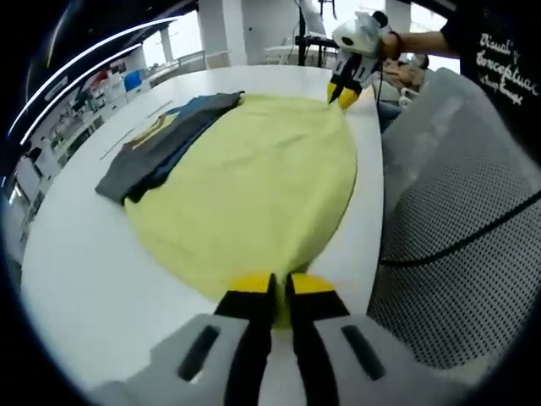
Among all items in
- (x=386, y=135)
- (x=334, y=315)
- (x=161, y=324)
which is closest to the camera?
(x=334, y=315)

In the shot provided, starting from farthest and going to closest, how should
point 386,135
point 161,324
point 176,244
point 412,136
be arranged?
point 386,135 → point 412,136 → point 176,244 → point 161,324

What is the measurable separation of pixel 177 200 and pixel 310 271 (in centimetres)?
15.3

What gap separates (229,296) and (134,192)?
0.655ft

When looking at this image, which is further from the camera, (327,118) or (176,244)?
(327,118)

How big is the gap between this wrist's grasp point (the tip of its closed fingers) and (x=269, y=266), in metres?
0.006

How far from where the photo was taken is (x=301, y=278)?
4.19 inches

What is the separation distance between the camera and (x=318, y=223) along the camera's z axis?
14.8 cm

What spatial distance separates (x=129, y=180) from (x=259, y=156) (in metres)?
0.195

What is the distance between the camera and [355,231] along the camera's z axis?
0.481 ft

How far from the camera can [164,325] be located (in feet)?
0.319

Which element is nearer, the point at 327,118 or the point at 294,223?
the point at 294,223

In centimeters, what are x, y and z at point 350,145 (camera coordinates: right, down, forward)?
(9.6, -7.2, 21.7)

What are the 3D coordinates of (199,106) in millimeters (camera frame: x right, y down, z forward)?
(-162, -192, 308)

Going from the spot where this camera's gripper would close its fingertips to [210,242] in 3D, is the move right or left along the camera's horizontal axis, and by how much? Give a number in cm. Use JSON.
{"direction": "left", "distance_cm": 5.7}

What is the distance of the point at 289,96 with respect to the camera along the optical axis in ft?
1.055

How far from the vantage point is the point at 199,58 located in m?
1.834

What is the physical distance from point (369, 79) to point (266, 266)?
0.336 m

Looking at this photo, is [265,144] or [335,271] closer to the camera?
[335,271]

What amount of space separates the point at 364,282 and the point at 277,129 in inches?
8.85

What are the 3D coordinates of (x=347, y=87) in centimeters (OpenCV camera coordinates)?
(12.6, -20.6, 26.3)

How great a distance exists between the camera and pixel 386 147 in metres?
0.229

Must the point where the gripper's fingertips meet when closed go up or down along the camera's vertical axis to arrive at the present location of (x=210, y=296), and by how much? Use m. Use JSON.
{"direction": "down", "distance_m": 0.024}

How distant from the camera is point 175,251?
0.139 metres

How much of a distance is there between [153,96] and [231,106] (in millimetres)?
649

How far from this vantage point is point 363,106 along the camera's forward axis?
31.2 centimetres

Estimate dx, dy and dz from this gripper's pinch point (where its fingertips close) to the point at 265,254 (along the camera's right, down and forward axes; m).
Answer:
(-0.007, -0.008, 0.011)
